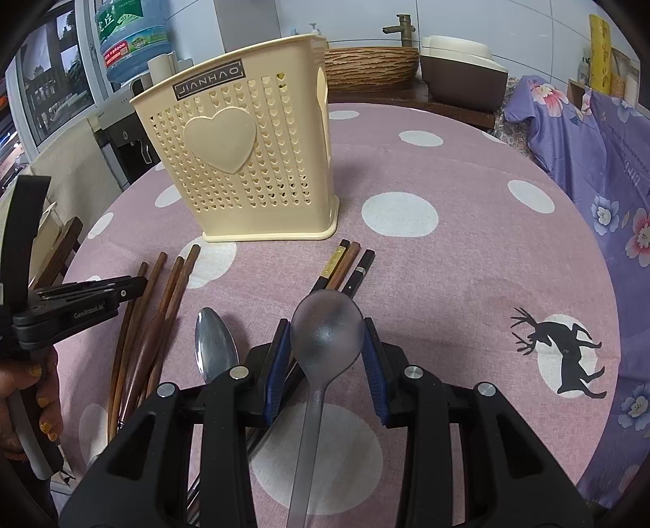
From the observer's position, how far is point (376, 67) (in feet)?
1.64

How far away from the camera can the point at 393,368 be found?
0.08 m

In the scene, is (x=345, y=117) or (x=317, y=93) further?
(x=345, y=117)

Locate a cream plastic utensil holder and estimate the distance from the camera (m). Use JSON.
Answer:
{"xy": [243, 162], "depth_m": 0.157}

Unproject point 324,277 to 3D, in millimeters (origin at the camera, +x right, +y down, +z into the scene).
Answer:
(-1, 11, 173)

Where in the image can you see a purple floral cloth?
[601, 162]

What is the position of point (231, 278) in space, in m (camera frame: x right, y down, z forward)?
(-0.076, 0.013, 0.191)

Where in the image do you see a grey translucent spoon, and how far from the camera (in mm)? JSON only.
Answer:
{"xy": [327, 321], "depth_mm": 111}

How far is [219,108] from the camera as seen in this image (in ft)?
0.41

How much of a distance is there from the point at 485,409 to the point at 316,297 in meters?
0.09

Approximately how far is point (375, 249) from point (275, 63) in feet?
0.49

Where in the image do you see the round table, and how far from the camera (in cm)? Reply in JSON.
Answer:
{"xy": [467, 263], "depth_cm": 17.2}

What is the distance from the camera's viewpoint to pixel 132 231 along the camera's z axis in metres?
0.27

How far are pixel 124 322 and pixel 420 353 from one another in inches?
9.36

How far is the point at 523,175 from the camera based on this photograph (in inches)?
9.85

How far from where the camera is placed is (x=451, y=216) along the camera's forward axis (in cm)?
20.9

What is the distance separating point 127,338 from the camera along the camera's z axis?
15.2 centimetres

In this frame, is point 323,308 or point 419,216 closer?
point 323,308

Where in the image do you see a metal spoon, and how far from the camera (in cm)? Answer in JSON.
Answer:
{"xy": [215, 345], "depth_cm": 13.1}

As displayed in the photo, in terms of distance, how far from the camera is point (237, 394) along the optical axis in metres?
0.07

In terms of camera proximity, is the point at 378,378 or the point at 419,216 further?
the point at 419,216
